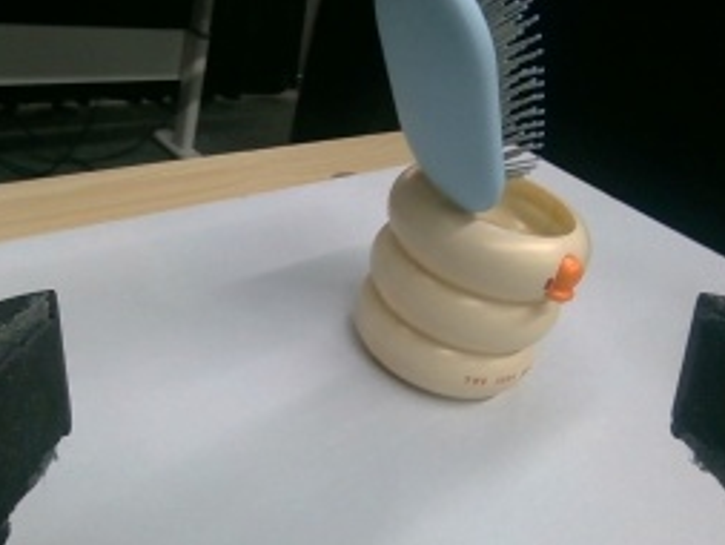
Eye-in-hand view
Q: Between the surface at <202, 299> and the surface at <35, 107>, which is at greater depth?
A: The surface at <35, 107>.
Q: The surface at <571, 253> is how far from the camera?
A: 0.287 meters.
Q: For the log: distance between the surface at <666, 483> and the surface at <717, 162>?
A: 1.091 meters.
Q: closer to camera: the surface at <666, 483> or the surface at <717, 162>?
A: The surface at <666, 483>.
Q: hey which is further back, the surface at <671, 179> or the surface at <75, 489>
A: The surface at <671, 179>.
